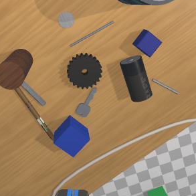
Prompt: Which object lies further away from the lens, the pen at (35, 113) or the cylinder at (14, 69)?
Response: The pen.

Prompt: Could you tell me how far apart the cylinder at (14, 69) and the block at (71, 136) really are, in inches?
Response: 5.5 inches.

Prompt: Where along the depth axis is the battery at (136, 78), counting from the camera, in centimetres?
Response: 38.1 centimetres.

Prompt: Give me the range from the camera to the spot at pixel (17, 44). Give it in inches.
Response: 14.8 inches.

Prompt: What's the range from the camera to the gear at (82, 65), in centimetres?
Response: 38.2 centimetres.

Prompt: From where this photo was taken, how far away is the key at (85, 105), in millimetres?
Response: 417 millimetres.

